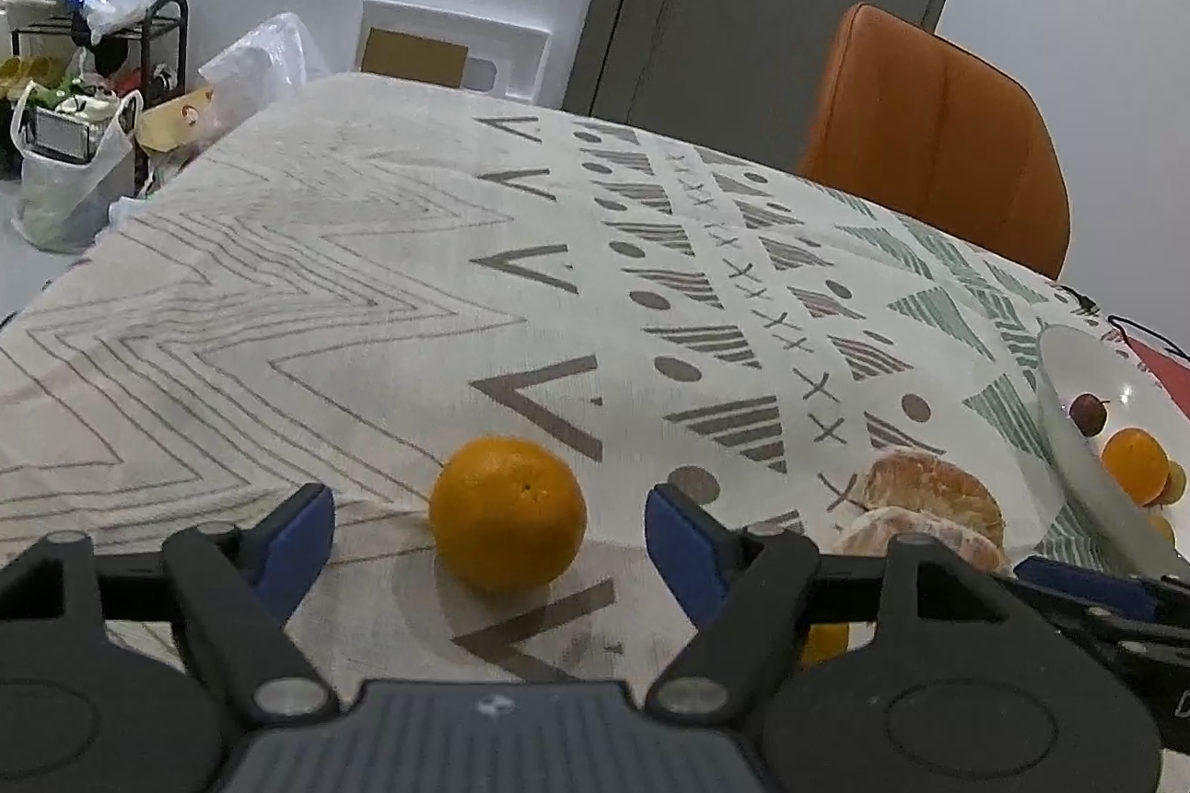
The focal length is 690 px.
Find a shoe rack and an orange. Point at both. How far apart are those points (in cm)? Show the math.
Shoe rack: pixel (52, 27), depth ≈ 137.6 cm
Orange: pixel (507, 513), depth ≈ 15.3 cm
Gap in the image plane ≈ 142.0 cm
Depth gap = 137.6 − 15.3 = 122.3 cm
Total distance = √(gap in the image plane² + depth gap²) = √(142.0² + 122.3²) = 187.4 cm
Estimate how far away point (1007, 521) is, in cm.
22.1
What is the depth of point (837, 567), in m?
0.089
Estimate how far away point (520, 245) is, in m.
0.305
